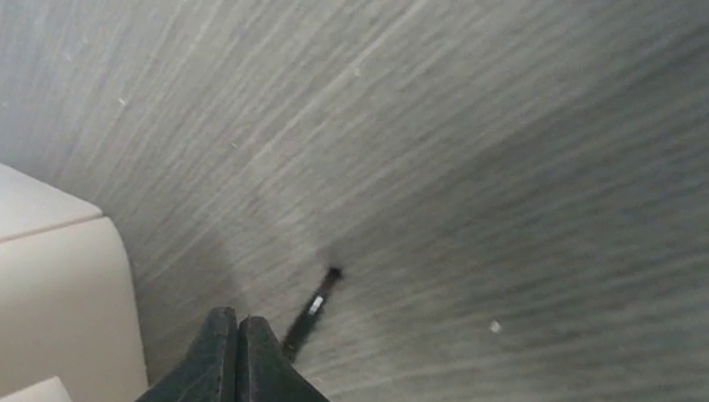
Give the depth of the point at (549, 32) relative to the camera.
4.6 in

What's the range from the camera to the thin black stick at (314, 303)?
6.9 in

Depth check: is the point at (507, 124) in front of the point at (52, 252) from the camera's point of view? (yes/no)
yes

in the picture how much farther away the point at (245, 87) is than the point at (556, 127)
2.3 in

The point at (202, 15) and the point at (552, 188): which is further from the camera?
the point at (202, 15)

How far apart, point to point, are the thin black stick at (314, 303) and the point at (52, 252)?
5.1 in

How far are the point at (556, 127) and the point at (245, 87) from each other?
3.6 in

